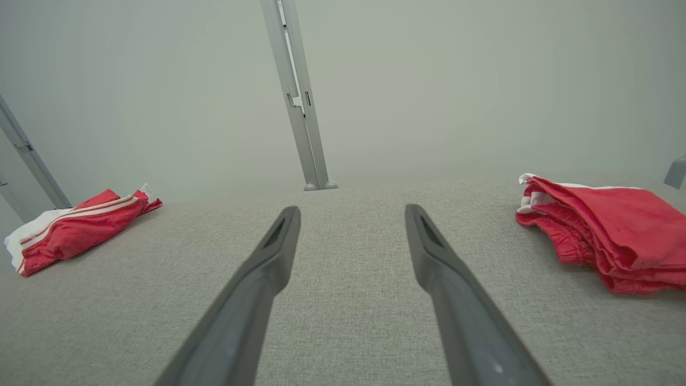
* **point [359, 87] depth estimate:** 65.8cm
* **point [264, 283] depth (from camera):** 7.5cm
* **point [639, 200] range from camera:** 27.0cm
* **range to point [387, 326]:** 21.5cm
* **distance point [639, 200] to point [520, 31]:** 46.1cm
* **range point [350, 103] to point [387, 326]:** 57.4cm
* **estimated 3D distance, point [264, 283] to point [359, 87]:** 65.3cm
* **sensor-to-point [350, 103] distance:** 67.9cm
